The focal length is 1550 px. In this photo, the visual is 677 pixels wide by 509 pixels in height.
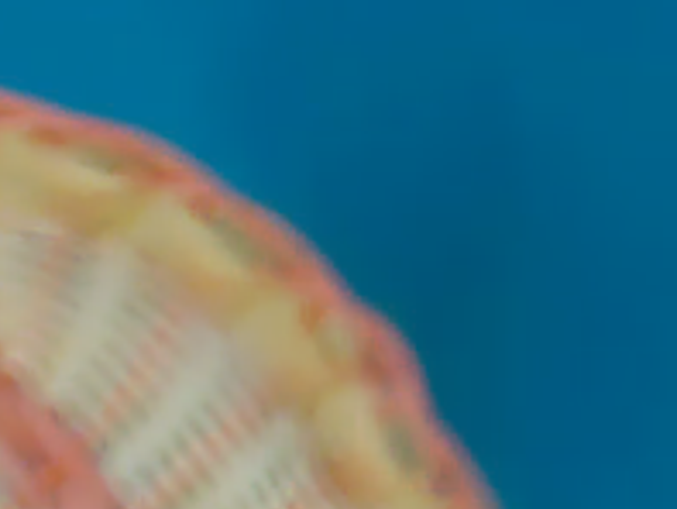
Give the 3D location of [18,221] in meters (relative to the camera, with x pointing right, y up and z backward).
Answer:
(-0.062, 0.006, -0.312)

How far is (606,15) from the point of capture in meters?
0.43

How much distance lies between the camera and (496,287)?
16.99 inches

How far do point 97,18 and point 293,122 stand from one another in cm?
6.0

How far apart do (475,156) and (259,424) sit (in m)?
0.14

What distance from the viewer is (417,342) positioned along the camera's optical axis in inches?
17.06

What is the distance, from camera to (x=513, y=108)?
1.407 feet

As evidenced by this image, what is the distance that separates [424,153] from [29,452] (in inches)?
6.04

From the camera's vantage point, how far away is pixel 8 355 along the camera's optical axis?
32.1 cm

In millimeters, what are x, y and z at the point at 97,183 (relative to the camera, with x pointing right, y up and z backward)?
(-45, 13, -297)

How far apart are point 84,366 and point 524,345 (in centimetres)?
15.2

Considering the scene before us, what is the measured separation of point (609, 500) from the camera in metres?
0.43

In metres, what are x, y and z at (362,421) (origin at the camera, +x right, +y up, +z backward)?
(0.005, -0.033, -0.308)

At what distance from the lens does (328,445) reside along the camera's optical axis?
0.32 m

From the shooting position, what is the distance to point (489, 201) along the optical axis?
43.0 centimetres

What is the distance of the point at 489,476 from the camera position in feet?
1.43

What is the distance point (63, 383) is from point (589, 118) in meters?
0.18
